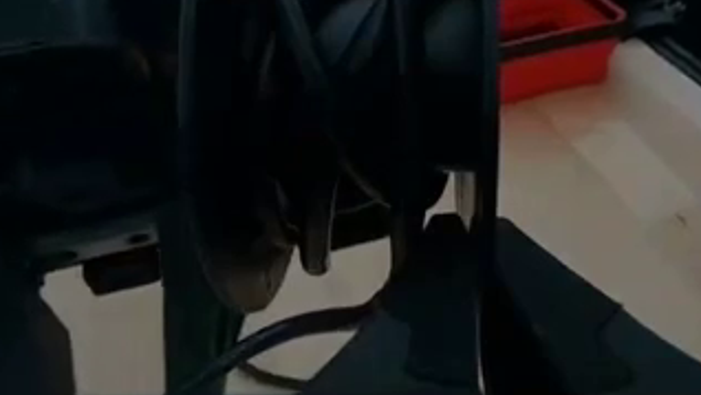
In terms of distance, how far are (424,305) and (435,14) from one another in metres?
0.046

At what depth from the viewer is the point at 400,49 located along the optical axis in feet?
0.326

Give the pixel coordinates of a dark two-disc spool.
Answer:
(342, 54)

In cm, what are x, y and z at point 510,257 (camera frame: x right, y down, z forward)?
(2.0, 0.7, 8.8)

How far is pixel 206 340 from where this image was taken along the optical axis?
187 millimetres

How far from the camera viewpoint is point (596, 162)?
1.466ft

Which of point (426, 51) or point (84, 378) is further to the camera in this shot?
point (84, 378)

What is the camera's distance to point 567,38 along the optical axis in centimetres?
48.4

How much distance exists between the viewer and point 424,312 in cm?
7.4

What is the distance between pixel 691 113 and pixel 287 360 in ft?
1.041

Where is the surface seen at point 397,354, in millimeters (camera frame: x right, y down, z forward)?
(4, 14, 66)

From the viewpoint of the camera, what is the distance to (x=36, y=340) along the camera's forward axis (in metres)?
0.188

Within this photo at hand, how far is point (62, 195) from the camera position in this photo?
0.182 meters

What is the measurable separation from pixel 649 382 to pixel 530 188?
15.28 inches

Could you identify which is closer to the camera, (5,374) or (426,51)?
(426,51)

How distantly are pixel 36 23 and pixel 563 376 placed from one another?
0.427 feet

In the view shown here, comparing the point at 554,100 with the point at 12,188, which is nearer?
the point at 12,188

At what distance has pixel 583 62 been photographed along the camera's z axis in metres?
0.499
